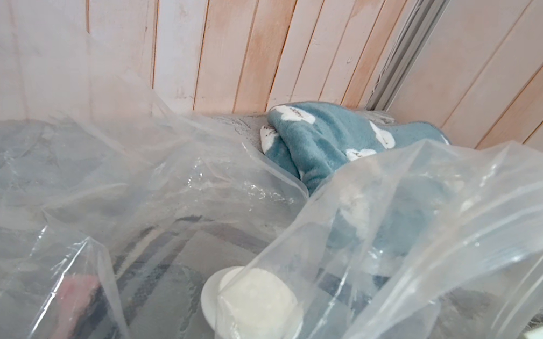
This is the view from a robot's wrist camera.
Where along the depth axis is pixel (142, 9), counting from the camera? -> 427 mm
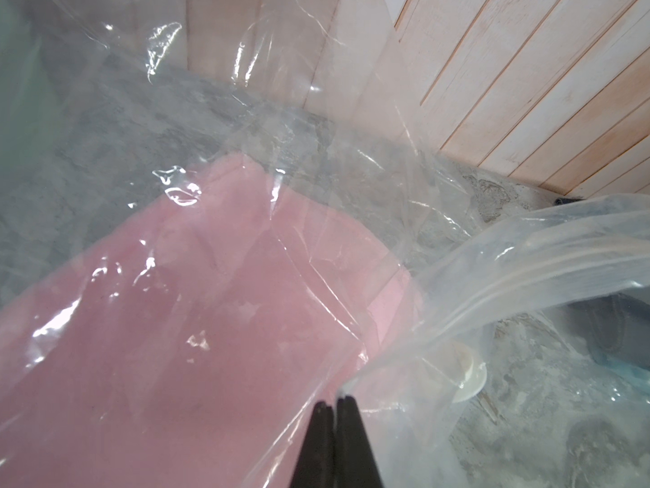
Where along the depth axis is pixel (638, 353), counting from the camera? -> 283 mm
